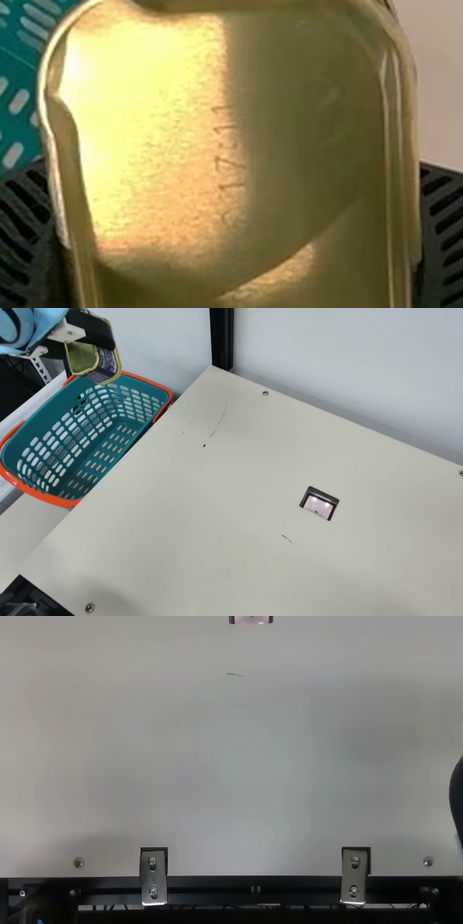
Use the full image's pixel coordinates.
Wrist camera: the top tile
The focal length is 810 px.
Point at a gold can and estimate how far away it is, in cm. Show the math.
Location: (240, 296)
Endpoints: (72, 284), (419, 258)
Size in pixels = √((419 − 72)² + (284 − 258)²) = 348 px
Actual size ≈ 4.6 cm
Depth = focal length × actual size ÷ size in pixels = 810 × 4.6 ÷ 348 = 10.7 cm
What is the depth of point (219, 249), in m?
0.106
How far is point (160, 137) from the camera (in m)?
0.102
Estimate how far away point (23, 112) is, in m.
0.596
